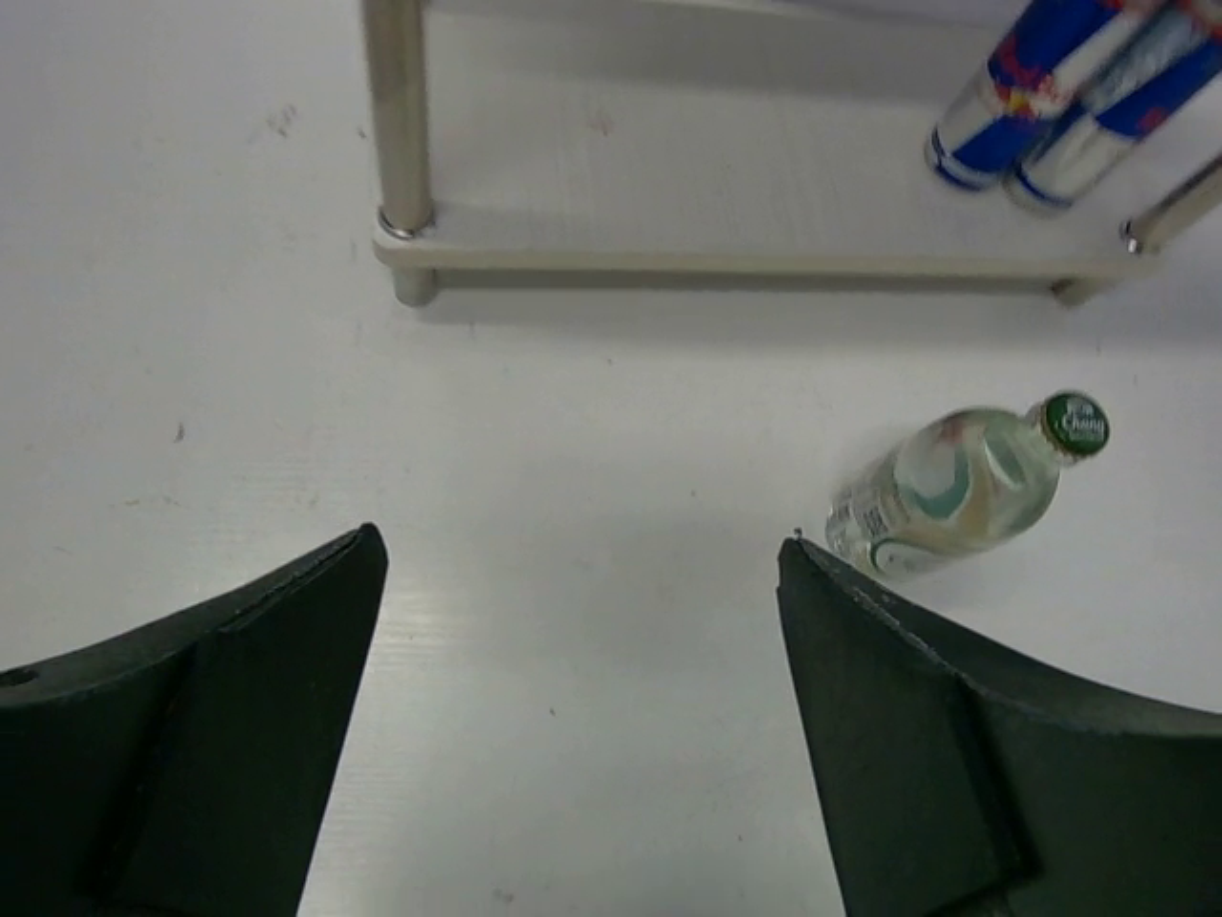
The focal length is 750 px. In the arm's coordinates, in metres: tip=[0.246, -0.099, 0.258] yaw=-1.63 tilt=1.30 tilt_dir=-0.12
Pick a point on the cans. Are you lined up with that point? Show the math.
Cans: pixel (1062, 102)
Going straight down, the gripper lands at: (492, 691)
Error right in the image ~ 0.273 m
Error up in the image ~ 0.301 m
Image right, in the arm's axes = (cos(yaw), sin(yaw)) = (cos(-1.63), sin(-1.63)) = (-0.059, -0.998)
Image up, in the arm's axes = (-sin(yaw), cos(yaw)) = (0.998, -0.059)
Move = error right * image right + error up * image up = 0.273 * (-0.059, -0.998) + 0.301 * (0.998, -0.059) = (0.284, -0.290) m
New position = tip + move = (0.246, -0.099) + (0.284, -0.290) = (0.530, -0.389) m
Distance to move = sqrt(0.284**2 + (-0.290)**2) = 0.406 m
Lined up (within 0.02 m)? 0.406 >= 0.02, so no
